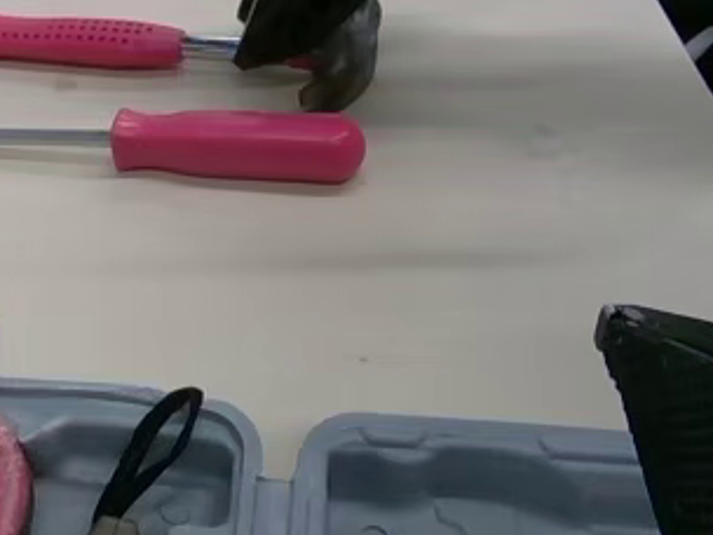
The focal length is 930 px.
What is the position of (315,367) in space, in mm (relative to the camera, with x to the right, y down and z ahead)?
(-11, 27, 248)

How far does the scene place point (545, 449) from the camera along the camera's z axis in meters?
0.221

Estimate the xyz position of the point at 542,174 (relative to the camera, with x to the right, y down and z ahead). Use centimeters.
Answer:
(5.9, -3.0, 30.8)

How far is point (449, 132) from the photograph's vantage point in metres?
0.321

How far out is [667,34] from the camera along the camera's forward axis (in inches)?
14.40

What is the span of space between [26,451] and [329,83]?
0.175 meters

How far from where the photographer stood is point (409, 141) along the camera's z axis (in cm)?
31.7

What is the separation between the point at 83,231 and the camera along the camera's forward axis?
0.941 ft

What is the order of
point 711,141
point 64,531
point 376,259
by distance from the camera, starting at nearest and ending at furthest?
point 64,531, point 376,259, point 711,141

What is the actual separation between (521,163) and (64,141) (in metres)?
0.157

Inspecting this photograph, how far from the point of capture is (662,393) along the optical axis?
0.094 meters

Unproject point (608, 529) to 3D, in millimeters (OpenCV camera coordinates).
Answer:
(56, 59, 217)

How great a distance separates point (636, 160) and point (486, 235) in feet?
0.210

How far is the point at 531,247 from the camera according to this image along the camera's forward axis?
0.938 ft

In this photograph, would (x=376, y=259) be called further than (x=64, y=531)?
Yes

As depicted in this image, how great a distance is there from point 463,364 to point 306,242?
64 mm

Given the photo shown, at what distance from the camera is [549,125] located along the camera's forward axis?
32.5cm

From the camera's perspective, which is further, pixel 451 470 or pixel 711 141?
pixel 711 141

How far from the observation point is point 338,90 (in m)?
0.332

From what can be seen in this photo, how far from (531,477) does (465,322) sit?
0.055 meters

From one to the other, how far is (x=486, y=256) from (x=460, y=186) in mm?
32

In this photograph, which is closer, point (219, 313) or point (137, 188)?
point (219, 313)

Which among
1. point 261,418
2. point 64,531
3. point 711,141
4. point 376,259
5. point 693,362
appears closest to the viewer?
point 693,362
